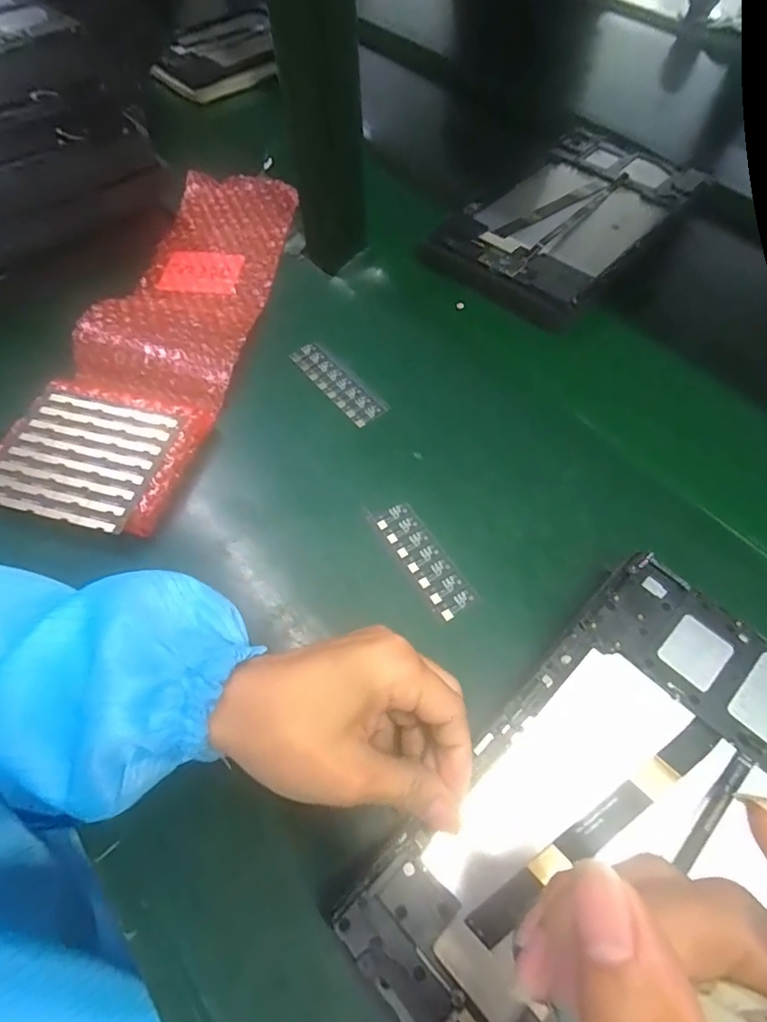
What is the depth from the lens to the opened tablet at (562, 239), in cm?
48.6
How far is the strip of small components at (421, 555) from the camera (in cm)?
32.6
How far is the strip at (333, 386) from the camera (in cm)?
40.6
